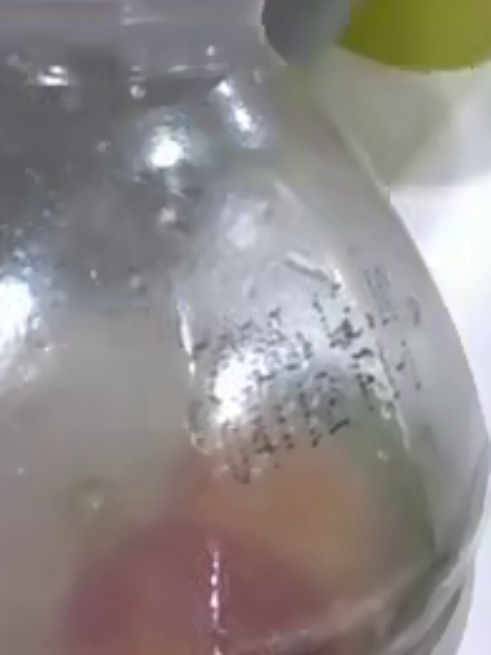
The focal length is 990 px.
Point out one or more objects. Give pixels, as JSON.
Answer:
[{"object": "clear plastic bottle", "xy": [96, 477]}]

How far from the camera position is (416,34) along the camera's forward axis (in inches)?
20.17

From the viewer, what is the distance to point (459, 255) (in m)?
0.468

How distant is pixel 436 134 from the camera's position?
1.675 feet

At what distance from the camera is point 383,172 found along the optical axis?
0.484m
